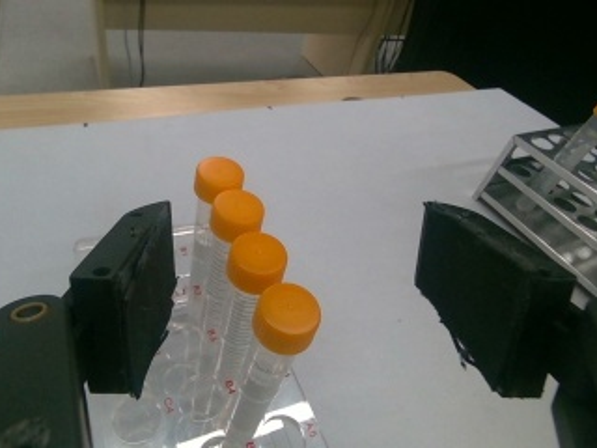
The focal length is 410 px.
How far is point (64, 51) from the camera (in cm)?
197.4
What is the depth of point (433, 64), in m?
1.37
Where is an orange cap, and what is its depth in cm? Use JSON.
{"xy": [286, 314], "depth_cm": 12.5}
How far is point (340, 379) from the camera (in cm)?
24.0
